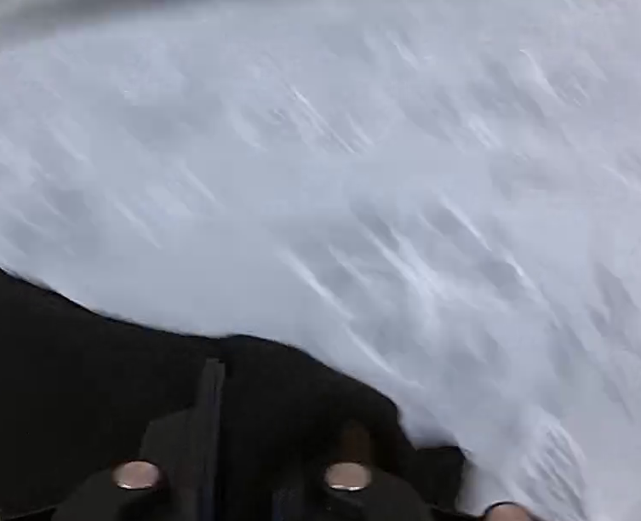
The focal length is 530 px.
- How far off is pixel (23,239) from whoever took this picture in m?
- 0.332 m.
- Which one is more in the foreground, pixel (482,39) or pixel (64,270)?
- Pixel (64,270).
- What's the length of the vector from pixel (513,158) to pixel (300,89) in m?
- 0.204 m.
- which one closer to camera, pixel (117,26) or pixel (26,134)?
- Pixel (26,134).
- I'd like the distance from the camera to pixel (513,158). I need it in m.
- 0.366 m.
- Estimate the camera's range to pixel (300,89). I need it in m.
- 0.460 m.
